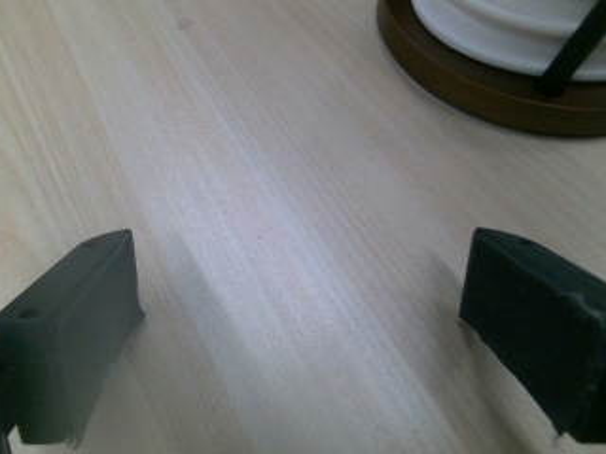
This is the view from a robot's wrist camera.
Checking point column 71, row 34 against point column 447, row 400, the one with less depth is point column 447, row 400.
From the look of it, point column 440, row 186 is 4.9 inches from the camera.
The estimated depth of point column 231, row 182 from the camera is 4.7 inches.
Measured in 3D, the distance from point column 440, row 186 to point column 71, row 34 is 5.5 inches.
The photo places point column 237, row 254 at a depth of 4.3 inches.
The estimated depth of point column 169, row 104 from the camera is 5.2 inches.
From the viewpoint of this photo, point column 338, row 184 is 4.8 inches away.
